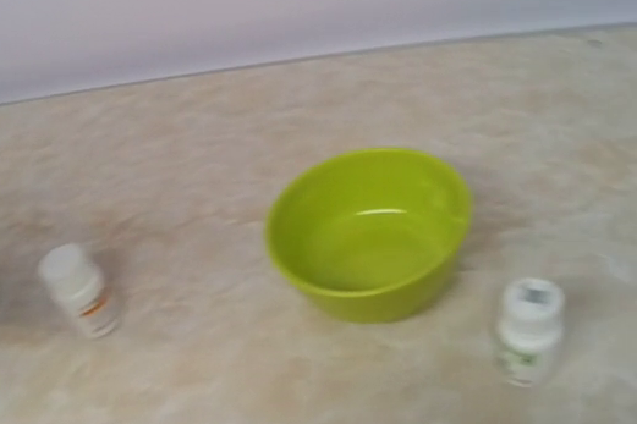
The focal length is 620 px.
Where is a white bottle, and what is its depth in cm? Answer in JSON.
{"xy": [72, 280], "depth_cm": 36.4}
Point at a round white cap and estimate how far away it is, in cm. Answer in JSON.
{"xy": [532, 302], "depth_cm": 25.8}
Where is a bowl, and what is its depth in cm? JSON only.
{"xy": [366, 231], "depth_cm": 37.8}
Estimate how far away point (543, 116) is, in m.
0.423
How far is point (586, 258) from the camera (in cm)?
32.1
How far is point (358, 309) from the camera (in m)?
0.306
